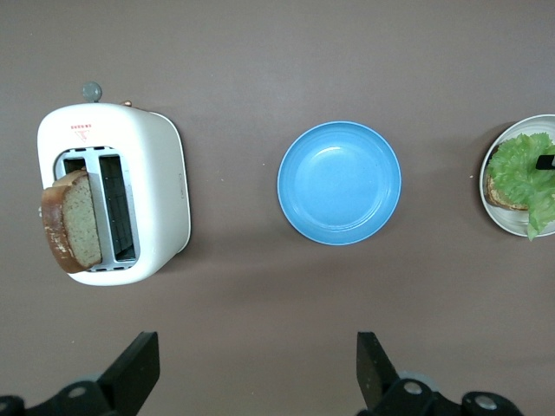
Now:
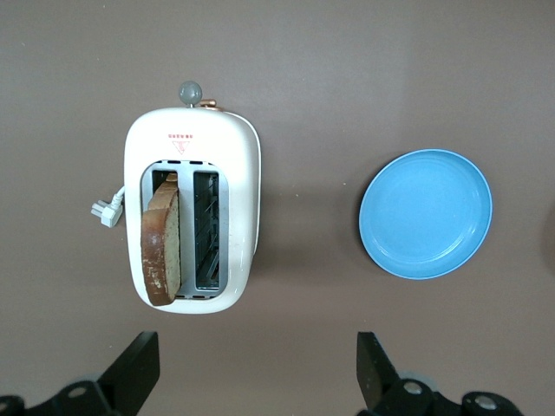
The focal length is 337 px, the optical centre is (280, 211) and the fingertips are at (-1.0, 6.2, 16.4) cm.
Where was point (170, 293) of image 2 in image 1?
[79, 259]
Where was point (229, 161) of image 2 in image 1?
[126, 143]
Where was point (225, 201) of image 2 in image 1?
[129, 179]
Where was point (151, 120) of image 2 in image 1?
[56, 115]
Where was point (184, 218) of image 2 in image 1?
[96, 199]
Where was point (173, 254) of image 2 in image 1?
[84, 227]
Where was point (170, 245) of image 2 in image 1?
[77, 218]
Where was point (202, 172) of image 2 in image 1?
[106, 156]
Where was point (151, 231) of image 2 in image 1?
[50, 203]
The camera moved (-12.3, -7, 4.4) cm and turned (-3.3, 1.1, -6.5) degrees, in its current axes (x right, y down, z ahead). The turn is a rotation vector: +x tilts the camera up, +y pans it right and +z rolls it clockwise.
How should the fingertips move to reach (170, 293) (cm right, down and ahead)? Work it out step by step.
Same point in image 1: (79, 259)
Lens distortion: small
Without the rotation = (79, 259) rotated by (3.3, -1.1, 6.5) degrees = (68, 216)
Disparity in x = 68 - 170 = -102 px
Pixels from centre = 68 - 280 = -212 px
Depth = (focal length * move right - pixels from centre * move ahead) / disparity = (337 * (-12.3) - (-212) * 4.4) / (-102) = (-4145.1 - (-932.8)) / (-102) = -3212.3 / (-102) = 31.5 cm
Right of the camera = (x - centre x) * depth / focal length = (170 - 280) * 31.5 / 337 = -10.3 cm
Down from the camera = (y - centre y) * depth / focal length = (293 - 211) * 31.5 / 337 = 7.7 cm
Offset = (right, down, depth) - fingertips = (-10.3, 7.7, 31.5) - (-1.0, 6.2, 16.4) = (-9.3, 1.5, 15.1) cm
Between the fingers? no
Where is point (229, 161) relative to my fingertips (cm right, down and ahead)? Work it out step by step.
Same point in image 1: (126, 143)
Lens distortion: small
Without the rotation = (126, 143) rotated by (3.3, -1.1, 6.5) degrees = (126, 104)
Disparity in x = 126 - 229 = -103 px
Pixels from centre = 126 - 280 = -154 px
Depth = (focal length * move right - pixels from centre * move ahead) / disparity = (337 * (-12.3) - (-154) * 4.4) / (-103) = (-4145.1 - (-677.6)) / (-103) = -3467.5 / (-103) = 33.7 cm
Right of the camera = (x - centre x) * depth / focal length = (229 - 280) * 33.7 / 337 = -5.1 cm
Down from the camera = (y - centre y) * depth / focal length = (161 - 211) * 33.7 / 337 = -5.0 cm
Offset = (right, down, depth) - fingertips = (-5.1, -5.0, 33.7) - (-1.0, 6.2, 16.4) = (-4.1, -11.2, 17.3) cm
Between the fingers? no
